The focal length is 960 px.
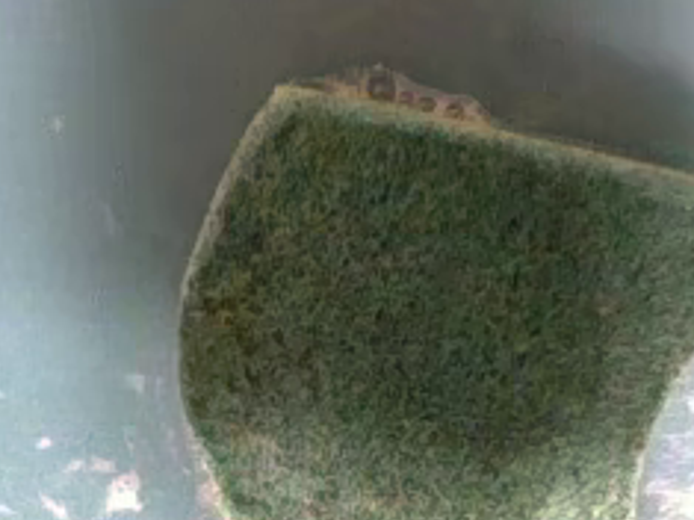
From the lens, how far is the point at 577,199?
0.365ft

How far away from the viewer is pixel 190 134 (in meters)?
0.138

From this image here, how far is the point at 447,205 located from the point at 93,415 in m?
0.064

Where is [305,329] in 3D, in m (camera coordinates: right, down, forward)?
(-0.005, 0.008, 0.115)

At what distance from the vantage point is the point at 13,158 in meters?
0.138

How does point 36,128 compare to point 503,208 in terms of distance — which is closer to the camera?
point 503,208

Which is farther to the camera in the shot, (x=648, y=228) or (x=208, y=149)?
(x=208, y=149)

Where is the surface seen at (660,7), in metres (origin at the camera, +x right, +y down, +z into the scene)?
(0.045, -0.036, 0.136)

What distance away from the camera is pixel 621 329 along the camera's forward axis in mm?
113

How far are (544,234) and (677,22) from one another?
0.046m

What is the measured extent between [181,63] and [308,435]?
5.6 centimetres

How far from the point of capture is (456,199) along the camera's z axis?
11.2 cm

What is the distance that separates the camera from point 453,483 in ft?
0.382

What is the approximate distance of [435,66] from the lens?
0.137m

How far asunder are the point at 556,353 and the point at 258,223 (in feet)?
0.128

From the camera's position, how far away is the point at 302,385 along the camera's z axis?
0.382 feet

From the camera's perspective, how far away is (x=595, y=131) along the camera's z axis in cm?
13.8

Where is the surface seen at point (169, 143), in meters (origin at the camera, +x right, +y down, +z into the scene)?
(-0.025, -0.016, 0.138)

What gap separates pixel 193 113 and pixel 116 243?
2.1 centimetres

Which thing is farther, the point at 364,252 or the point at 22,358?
the point at 22,358
